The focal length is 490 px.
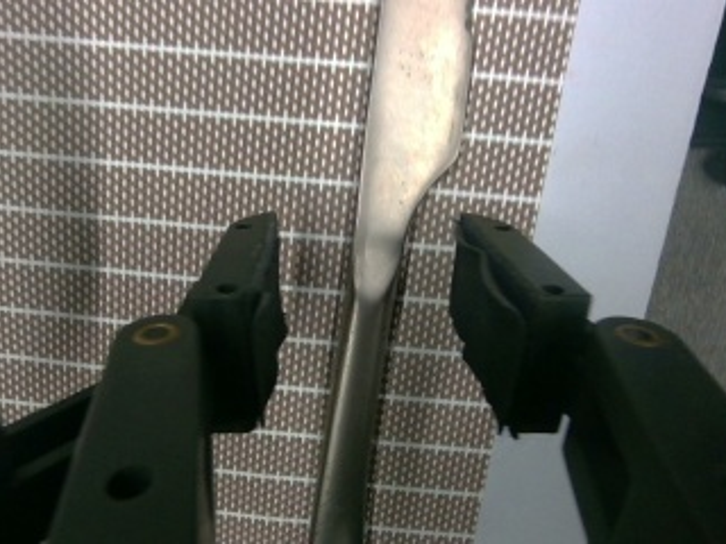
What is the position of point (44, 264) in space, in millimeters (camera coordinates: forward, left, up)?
(118, 80, 2)

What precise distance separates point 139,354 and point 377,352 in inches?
2.68

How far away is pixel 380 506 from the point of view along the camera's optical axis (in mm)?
139

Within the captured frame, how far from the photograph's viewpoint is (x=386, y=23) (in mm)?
106

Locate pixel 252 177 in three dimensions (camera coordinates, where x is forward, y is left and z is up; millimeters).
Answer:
(114, 26, 22)

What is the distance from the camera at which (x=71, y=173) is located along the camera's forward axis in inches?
4.44

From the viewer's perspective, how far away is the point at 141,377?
6.0 cm

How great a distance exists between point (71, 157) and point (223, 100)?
3.9cm

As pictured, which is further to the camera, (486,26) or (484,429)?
(484,429)

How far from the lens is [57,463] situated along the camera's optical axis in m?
0.060

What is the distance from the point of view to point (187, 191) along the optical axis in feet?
0.377

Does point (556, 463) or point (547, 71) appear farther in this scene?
point (556, 463)

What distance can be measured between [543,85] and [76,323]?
12.7cm

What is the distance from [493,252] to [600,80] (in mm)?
53

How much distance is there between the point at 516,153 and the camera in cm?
11.4

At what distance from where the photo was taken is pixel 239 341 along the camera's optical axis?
73 millimetres

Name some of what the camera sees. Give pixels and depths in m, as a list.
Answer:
- knife [386,243]: 0.117 m

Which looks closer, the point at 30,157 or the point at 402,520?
the point at 30,157
